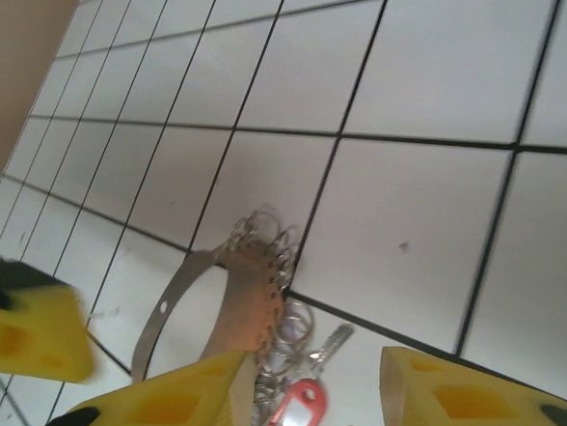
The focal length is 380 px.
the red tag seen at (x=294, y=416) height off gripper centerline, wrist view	down by 4 inches
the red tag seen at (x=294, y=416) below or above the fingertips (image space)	below
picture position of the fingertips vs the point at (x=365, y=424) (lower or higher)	higher
